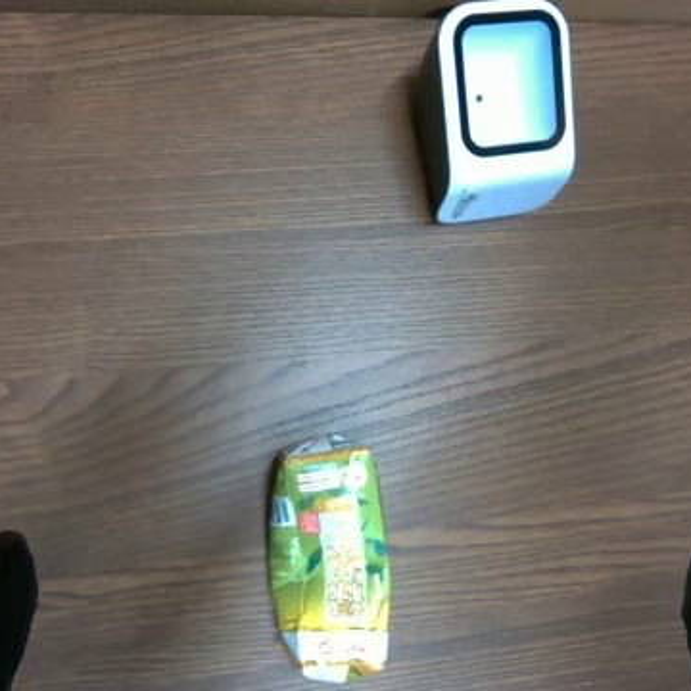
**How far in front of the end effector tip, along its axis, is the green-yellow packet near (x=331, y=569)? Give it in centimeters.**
20.4

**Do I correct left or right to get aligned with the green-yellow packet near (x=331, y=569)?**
left

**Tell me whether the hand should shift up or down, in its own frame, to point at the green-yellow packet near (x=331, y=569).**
down

